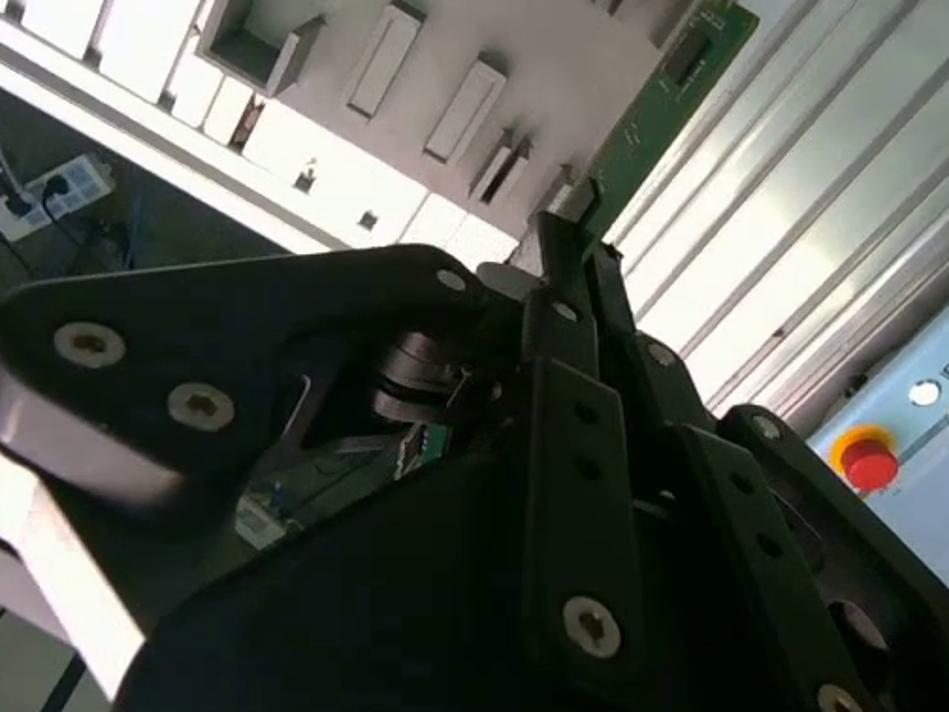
- Estimate the physical length of the green strip at (720, 27) from the picture. Give it in centimetres.
- 5.3 cm
- I need to know which of the green strip at (720, 27) and the socket is farther from the camera.
- The socket
